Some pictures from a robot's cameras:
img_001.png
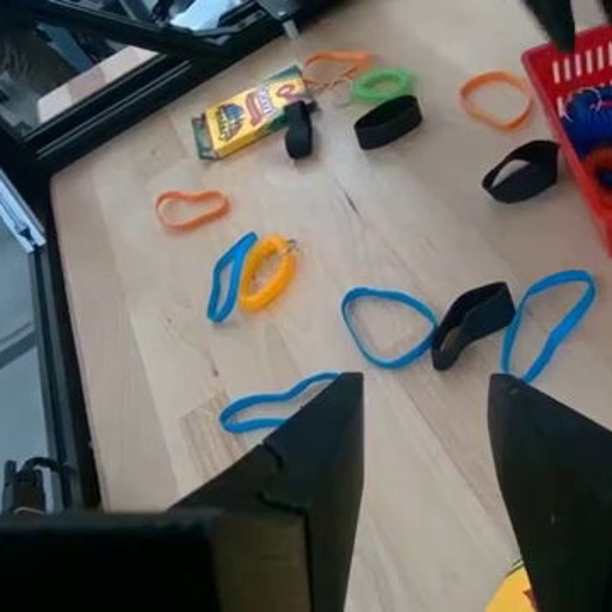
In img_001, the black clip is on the right.
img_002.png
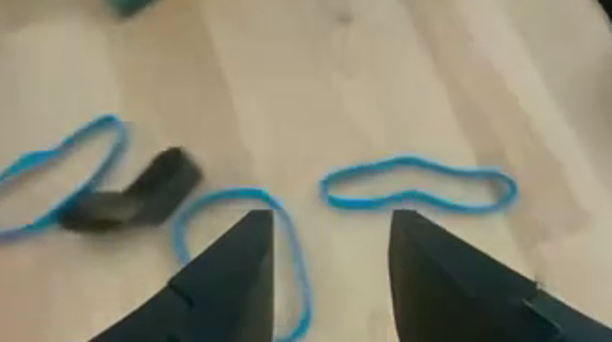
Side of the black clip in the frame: left.
